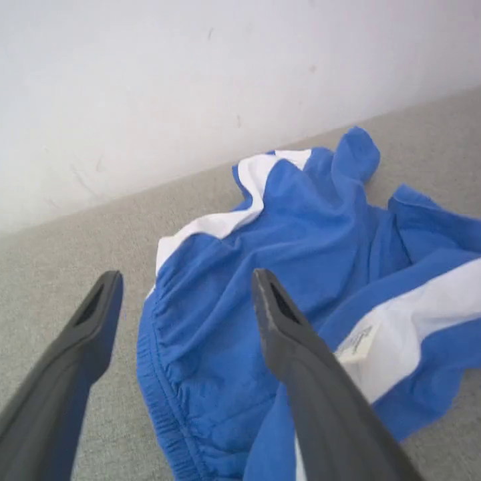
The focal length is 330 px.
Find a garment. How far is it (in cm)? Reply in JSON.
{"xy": [460, 284], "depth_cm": 16.5}
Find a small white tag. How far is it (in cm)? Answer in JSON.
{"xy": [353, 349], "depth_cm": 16.3}
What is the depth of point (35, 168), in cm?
50.1
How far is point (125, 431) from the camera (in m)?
0.191
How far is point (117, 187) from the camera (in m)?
0.560
